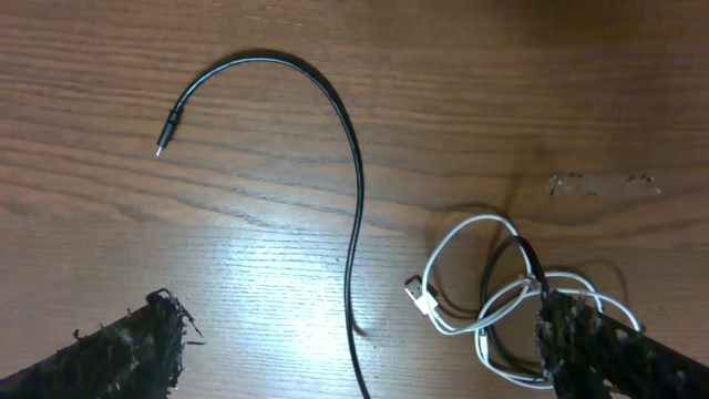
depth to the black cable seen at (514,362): 294 mm
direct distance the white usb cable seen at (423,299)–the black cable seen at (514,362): 101 mm
